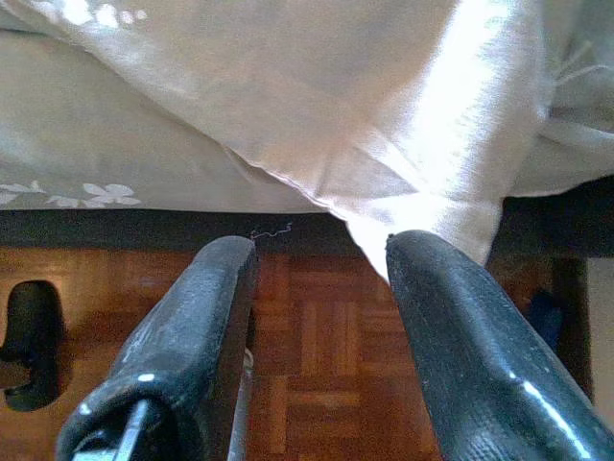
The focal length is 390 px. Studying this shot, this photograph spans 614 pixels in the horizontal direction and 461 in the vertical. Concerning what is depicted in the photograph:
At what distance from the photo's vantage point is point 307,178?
0.22 meters

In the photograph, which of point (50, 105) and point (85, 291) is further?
point (85, 291)

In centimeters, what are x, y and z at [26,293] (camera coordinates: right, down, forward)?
(-47.6, 11.2, 65.6)

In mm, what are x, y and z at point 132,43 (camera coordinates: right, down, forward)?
(-72, -78, 160)

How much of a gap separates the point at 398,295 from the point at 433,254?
0.02 meters

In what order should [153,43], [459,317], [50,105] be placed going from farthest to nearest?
[50,105], [153,43], [459,317]

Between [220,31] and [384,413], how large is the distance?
0.72 metres

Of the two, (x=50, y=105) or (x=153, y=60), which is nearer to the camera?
(x=153, y=60)

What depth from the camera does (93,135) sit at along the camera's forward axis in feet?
0.81

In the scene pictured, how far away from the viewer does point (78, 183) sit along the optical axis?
281 mm

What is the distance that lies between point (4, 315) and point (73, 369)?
15.6 centimetres

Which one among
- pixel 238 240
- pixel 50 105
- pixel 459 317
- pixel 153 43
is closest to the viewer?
pixel 459 317

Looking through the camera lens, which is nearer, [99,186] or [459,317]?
[459,317]

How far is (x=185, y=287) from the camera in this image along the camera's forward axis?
6.9 centimetres

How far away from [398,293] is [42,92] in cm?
24.1

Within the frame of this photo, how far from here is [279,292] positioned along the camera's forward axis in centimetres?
71.4

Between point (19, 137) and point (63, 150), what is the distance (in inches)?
1.01

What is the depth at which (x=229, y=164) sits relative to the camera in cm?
25.8

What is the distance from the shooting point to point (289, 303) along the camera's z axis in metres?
0.71

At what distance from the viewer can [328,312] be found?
71.4 cm

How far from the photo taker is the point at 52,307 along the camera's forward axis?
67.1cm

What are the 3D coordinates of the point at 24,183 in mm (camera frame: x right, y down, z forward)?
(-202, -32, 276)
